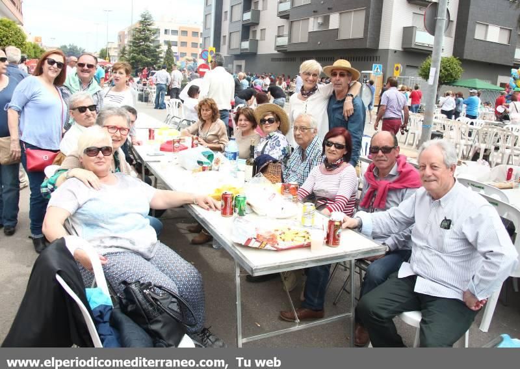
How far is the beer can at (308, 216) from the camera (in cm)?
280.9
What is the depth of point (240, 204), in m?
2.922
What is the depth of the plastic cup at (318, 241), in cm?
240.8
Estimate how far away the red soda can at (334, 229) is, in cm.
249.0
